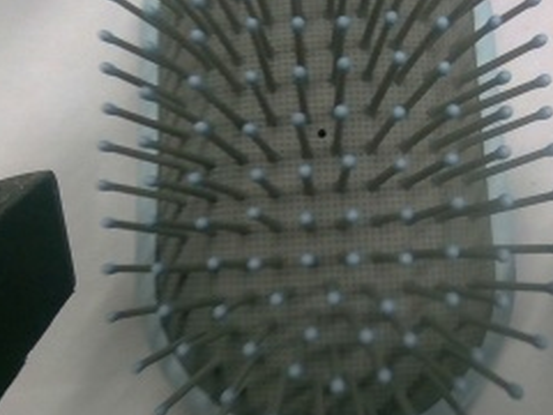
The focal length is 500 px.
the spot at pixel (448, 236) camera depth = 0.08 metres
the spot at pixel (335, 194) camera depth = 0.08 metres
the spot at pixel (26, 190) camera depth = 0.07 metres
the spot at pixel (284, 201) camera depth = 0.08 metres
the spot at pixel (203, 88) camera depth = 0.08 metres
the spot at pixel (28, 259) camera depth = 0.07 metres
